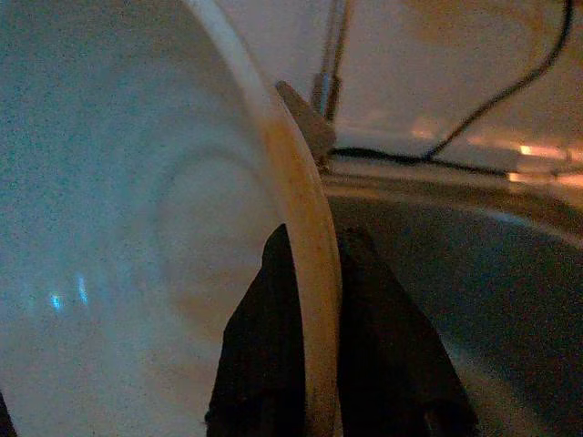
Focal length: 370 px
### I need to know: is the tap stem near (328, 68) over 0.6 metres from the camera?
no

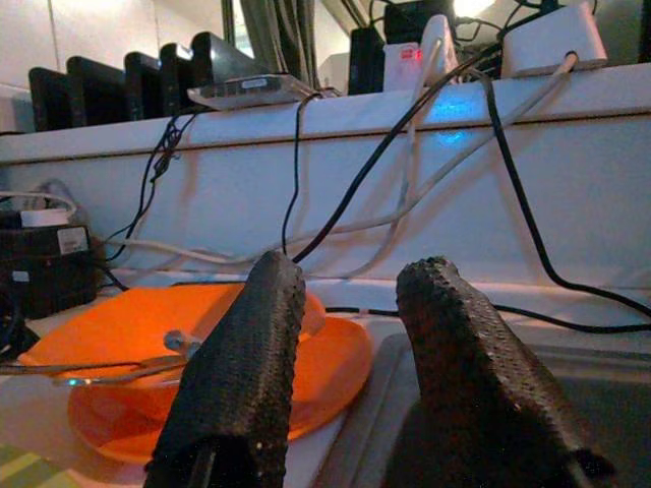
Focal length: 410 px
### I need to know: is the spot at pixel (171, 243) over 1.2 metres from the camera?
no

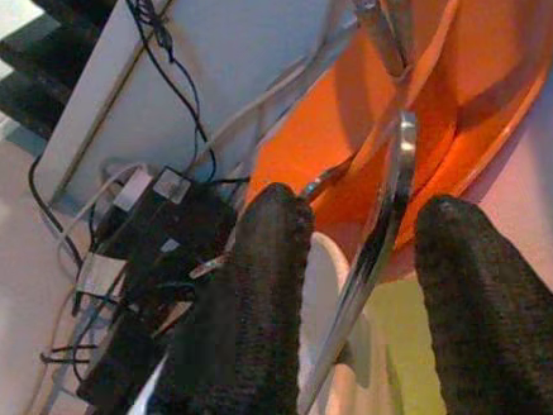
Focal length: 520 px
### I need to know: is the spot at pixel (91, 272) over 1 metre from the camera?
no

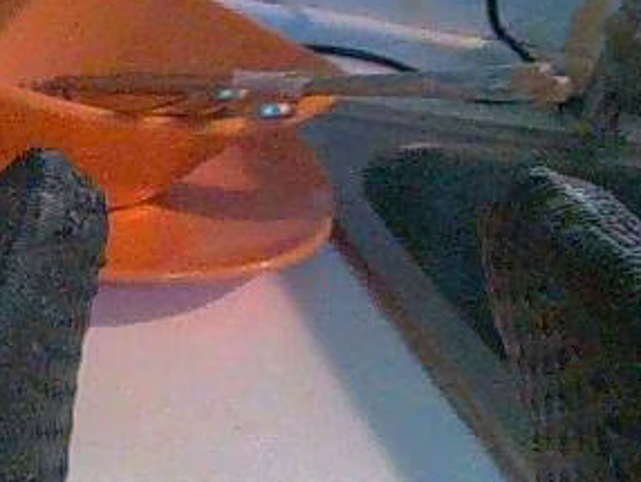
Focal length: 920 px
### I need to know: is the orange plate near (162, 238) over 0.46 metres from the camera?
no

